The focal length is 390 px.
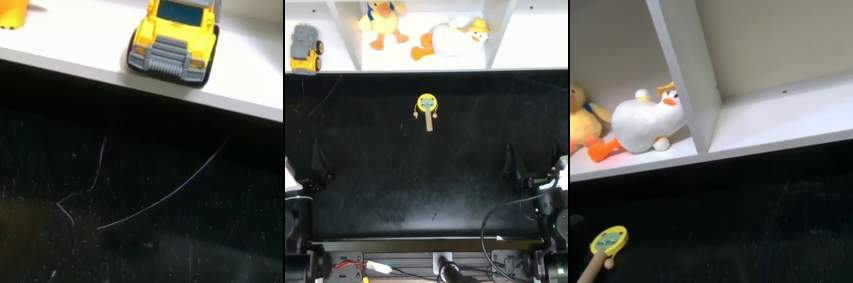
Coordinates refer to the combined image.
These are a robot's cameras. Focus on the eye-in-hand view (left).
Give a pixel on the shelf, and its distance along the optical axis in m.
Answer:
(104, 64), 0.296 m

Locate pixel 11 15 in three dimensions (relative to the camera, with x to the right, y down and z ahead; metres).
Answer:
(-0.111, -0.108, 0.320)

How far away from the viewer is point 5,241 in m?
0.275

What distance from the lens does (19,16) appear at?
12.85 inches

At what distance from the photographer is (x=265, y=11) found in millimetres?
437

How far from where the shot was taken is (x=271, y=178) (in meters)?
0.385

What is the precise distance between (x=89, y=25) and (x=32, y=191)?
6.20 inches

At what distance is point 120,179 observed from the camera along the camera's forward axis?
34.9cm

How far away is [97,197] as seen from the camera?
0.326 meters

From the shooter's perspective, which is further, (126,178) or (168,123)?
(168,123)

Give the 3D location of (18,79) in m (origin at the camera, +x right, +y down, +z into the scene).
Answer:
(-0.145, -0.073, 0.447)

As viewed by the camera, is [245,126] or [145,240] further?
[245,126]

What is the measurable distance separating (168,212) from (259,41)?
0.195 metres

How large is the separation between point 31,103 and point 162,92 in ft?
0.589

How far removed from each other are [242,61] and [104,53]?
0.123 meters

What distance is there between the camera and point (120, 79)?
29.3 cm

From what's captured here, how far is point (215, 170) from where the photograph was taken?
37.9 centimetres

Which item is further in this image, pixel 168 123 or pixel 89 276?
pixel 168 123
